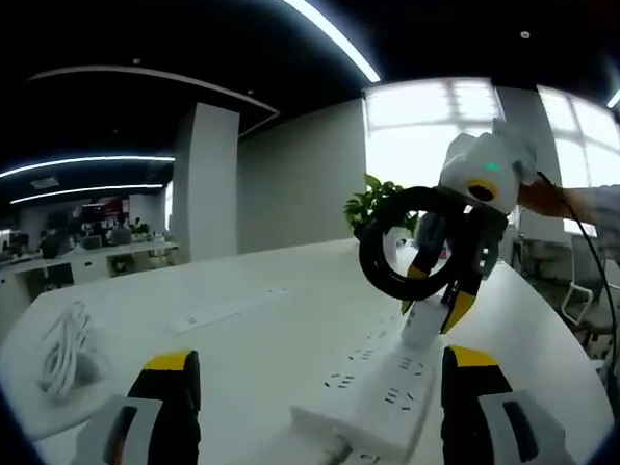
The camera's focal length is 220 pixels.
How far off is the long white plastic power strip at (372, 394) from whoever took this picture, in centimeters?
12.2 cm.
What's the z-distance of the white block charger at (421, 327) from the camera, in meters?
0.179 m.
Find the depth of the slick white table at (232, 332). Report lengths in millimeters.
276 mm.
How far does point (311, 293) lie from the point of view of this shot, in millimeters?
449 mm.
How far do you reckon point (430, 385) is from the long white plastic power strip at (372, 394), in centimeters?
6.9 cm.
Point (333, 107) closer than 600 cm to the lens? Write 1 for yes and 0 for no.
1
